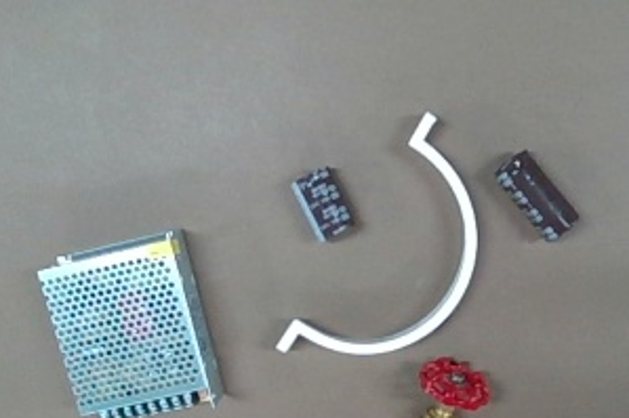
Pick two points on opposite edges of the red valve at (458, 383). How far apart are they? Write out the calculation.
Actual size ≈ 5.0 cm
Edge pixels: (421, 383), (487, 383)
Apparent size = 487 − 421 = 66 px
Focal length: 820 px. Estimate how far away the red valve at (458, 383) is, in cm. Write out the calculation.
Depth = focal length × actual size / apparent size = 820 × 5.0 / 66 = 62.1 cm
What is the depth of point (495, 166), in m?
0.583
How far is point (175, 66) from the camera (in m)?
0.582
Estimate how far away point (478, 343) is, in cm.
60.6
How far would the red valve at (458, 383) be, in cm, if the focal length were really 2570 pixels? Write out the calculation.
Depth = focal length × actual size / apparent size = 2570 × 5.0 / 66 = 194.7 cm
